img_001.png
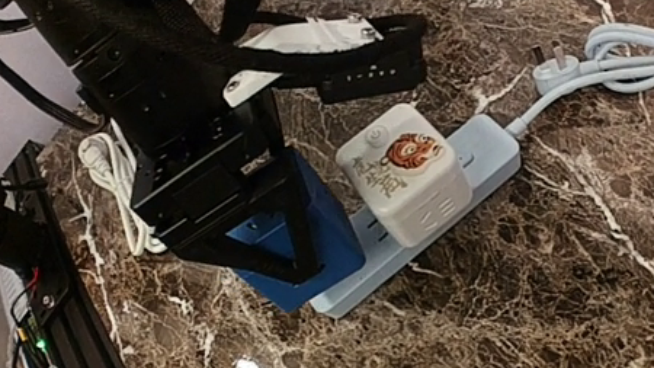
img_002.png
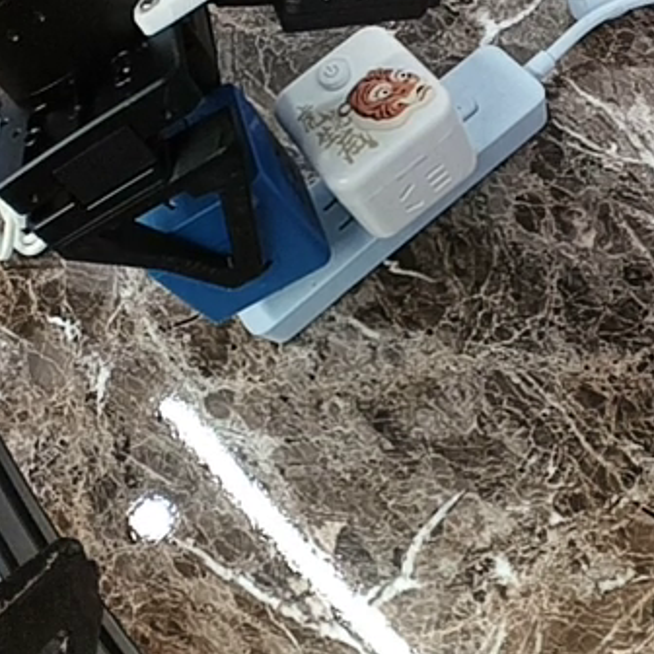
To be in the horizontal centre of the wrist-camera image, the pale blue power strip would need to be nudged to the left.
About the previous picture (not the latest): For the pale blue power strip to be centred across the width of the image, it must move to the left.
